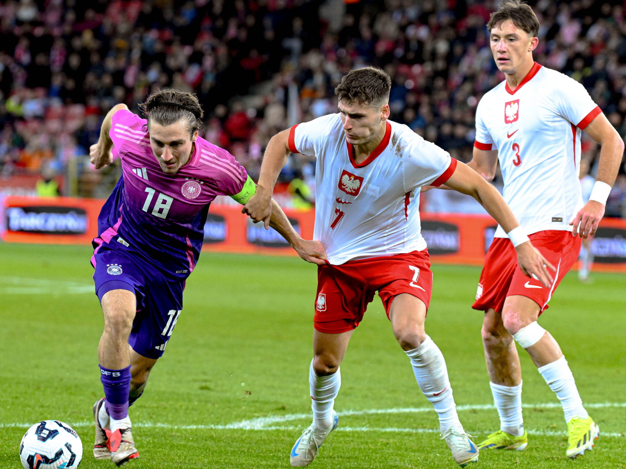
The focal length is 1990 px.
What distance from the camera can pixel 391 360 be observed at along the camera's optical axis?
18.7 m

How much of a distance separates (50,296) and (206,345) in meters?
8.10

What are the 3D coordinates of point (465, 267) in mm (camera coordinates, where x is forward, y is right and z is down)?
(40618, 3110, 678)

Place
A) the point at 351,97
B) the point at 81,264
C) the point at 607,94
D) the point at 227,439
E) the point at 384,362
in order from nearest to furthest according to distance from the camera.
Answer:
the point at 351,97
the point at 227,439
the point at 384,362
the point at 81,264
the point at 607,94

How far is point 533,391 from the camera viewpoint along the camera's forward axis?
52.5ft

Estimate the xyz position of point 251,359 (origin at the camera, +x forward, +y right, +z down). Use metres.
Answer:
(18.07, -0.56, 1.14)

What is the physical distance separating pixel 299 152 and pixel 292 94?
41.4 meters

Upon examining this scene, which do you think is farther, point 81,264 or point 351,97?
point 81,264

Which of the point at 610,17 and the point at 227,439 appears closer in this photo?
the point at 227,439

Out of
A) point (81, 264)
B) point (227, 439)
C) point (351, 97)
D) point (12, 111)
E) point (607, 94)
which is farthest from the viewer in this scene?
point (12, 111)

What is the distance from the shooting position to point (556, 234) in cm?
1131

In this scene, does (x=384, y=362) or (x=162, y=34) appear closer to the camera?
(x=384, y=362)

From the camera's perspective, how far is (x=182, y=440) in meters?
11.6

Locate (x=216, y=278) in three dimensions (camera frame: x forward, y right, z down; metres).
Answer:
(33.61, -1.62, 0.75)

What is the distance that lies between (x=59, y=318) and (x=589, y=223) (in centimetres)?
1333

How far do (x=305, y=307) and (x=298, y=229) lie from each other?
59.2 ft

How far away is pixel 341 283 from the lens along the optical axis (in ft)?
36.1

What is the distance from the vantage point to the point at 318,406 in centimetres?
1108

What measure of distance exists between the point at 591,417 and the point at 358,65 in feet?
138

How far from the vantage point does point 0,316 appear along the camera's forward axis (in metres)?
23.2

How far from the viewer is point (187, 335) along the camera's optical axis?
21.3m

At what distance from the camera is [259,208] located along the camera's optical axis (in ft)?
34.8

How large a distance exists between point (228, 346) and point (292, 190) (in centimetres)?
2719
